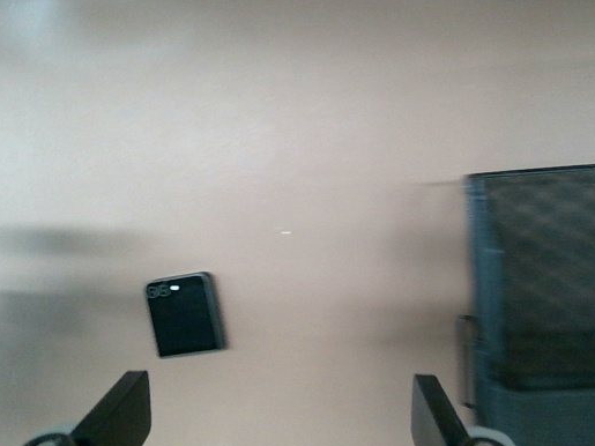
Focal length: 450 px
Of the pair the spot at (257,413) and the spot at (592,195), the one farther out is the spot at (257,413).
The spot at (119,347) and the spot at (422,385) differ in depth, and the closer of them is the spot at (422,385).
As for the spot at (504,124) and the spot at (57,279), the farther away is the spot at (57,279).
